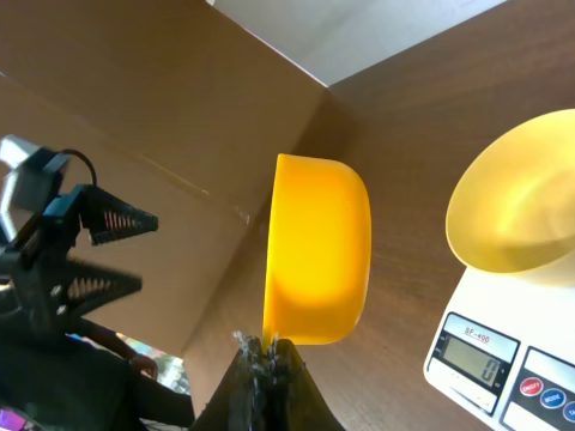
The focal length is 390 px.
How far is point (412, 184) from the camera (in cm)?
50.4
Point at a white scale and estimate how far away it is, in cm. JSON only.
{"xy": [544, 358], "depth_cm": 25.0}
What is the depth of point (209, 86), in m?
0.976
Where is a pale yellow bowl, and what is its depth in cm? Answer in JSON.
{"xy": [552, 208], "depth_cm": 27.4}
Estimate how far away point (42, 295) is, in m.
0.296
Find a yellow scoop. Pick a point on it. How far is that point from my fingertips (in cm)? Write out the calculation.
Where the fingertips would meet: pixel (272, 357), depth ≈ 9.5 cm
Yellow scoop: pixel (318, 265), depth ≈ 10.5 cm
Forward = object depth − fingertip depth = 10.5 − 9.5 = 1.0 cm
Right of the fingertips ≈ 1.2 cm
Down from the fingertips ≈ -2.1 cm
Distance = √(forward² + right² + down²) = √(1.0² + 1.2² + (-2.1)²) = 2.6 cm
